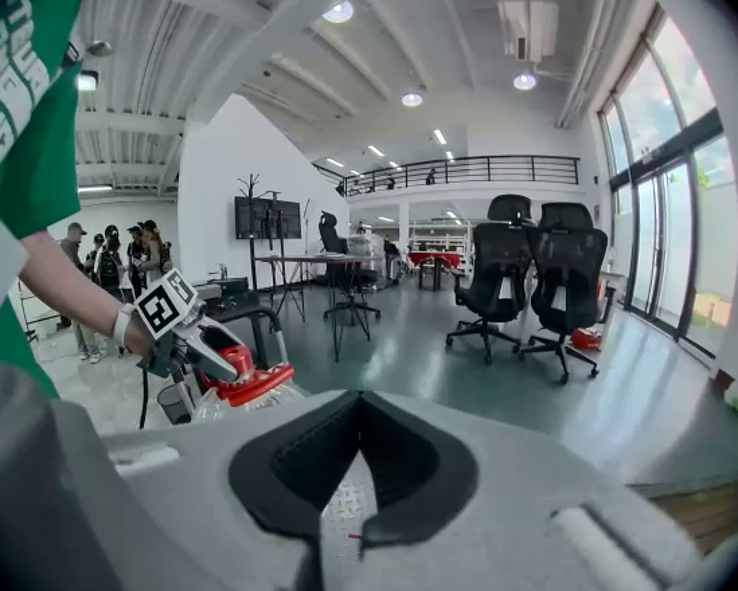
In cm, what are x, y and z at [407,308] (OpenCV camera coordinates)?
(52.9, 17.4, 271.9)

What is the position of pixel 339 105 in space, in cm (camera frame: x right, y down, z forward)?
(-91.8, -619.6, 511.0)

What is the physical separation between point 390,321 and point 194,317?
2.047 meters

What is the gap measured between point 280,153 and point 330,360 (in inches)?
150.49

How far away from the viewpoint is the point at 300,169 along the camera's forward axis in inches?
141.61

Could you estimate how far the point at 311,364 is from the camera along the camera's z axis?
1369mm

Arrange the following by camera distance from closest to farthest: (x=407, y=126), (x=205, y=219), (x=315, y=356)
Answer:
1. (x=315, y=356)
2. (x=205, y=219)
3. (x=407, y=126)

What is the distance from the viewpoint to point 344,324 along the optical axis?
2.135 m

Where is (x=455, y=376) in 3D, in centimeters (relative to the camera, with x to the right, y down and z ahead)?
(56.7, 53.5, 123.4)

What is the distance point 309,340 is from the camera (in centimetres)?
174.9

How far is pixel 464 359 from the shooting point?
1438 mm

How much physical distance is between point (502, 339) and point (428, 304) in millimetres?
1386

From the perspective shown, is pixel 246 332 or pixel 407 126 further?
pixel 407 126

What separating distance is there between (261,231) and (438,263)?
317.0cm

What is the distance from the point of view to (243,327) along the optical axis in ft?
6.310

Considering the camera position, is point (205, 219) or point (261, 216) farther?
point (261, 216)

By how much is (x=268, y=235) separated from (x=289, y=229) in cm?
45.7

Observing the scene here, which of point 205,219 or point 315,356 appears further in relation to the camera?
point 205,219

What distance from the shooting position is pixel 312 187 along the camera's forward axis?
3923mm

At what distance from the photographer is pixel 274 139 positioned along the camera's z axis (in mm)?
2989

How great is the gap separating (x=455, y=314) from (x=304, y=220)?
125.24 inches

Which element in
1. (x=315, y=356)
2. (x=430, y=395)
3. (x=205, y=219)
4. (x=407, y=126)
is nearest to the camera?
(x=430, y=395)

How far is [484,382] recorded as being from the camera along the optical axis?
115.5cm
